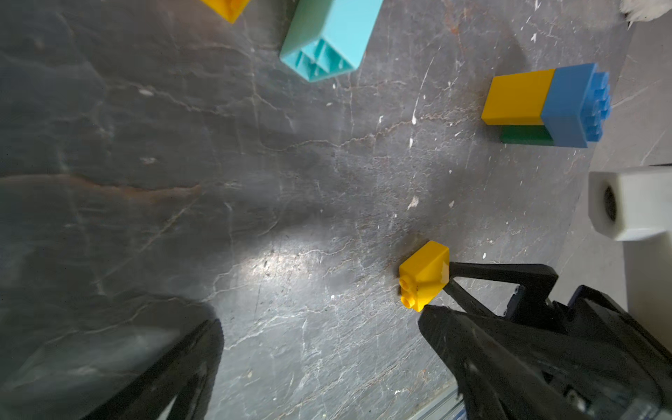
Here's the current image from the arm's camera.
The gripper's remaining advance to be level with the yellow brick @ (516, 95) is 124 mm.
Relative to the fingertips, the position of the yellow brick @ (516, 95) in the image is higher.
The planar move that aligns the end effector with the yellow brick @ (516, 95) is 133 mm to the right and 75 mm up.
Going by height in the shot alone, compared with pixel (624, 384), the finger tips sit higher.
